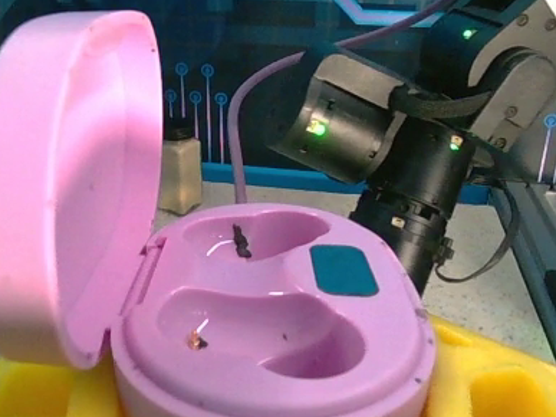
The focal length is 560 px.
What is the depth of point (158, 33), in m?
0.752
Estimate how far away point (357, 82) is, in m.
0.305
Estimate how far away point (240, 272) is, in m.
0.078
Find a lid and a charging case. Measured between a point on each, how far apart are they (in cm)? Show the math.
Lid: pixel (40, 294), depth: about 5.1 cm
Charging case: pixel (267, 335), depth: about 7.1 cm
Difference across the image: about 2.4 cm
Depth difference = 7.1 - 5.1 = 2.0 cm
Distance = sqrt(difference across the image^2 + depth difference^2) = sqrt(2.4^2 + 2.0^2) = 3.1 cm
